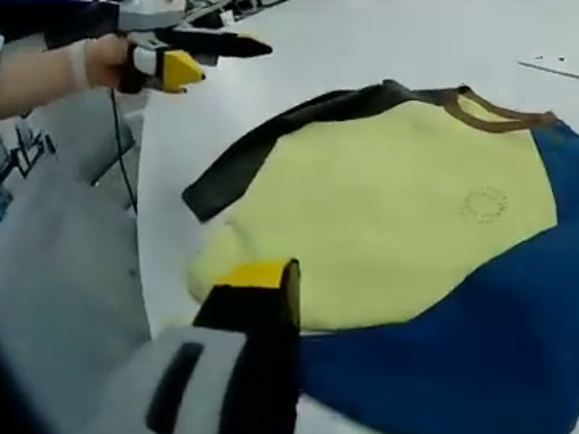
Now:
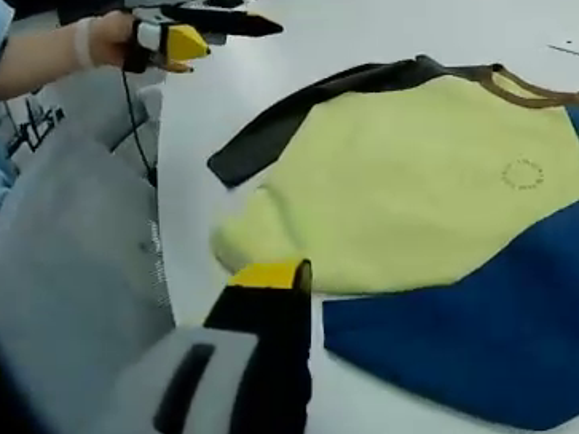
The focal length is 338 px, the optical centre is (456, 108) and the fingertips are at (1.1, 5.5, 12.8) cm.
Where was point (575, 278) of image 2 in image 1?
[534, 312]
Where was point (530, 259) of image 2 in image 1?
[489, 293]
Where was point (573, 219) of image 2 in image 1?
[535, 250]
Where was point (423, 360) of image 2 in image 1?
[380, 396]
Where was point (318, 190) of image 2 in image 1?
[283, 225]
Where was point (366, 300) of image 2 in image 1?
[324, 337]
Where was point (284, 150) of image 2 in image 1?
[250, 185]
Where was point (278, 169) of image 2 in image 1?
[243, 205]
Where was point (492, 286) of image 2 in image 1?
[450, 322]
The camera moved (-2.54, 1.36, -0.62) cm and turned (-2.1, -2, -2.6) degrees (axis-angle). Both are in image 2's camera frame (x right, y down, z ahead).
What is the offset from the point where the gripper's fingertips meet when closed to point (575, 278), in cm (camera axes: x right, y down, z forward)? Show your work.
Same point in image 1: (534, 312)
Lens distortion: too large to triangulate
Estimated depth ≈ 16.5 cm
Right of the camera ≈ 6.7 cm
Down from the camera ≈ 9.6 cm
Offset = (right, down, depth) − fingertips = (6.7, 9.6, 16.5) − (1.1, 5.5, 12.8) = (5.6, 4.1, 3.7) cm
Would closing now pinch that exact spot? no
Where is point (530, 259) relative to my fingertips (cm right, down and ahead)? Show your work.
Same point in image 1: (489, 293)
Lens distortion: too large to triangulate
Estimated depth ≈ 18.2 cm
Right of the camera ≈ 4.3 cm
Down from the camera ≈ 8.9 cm
Offset = (right, down, depth) − fingertips = (4.3, 8.9, 18.2) − (1.1, 5.5, 12.8) = (3.2, 3.4, 5.4) cm
Would closing now pinch that exact spot? no
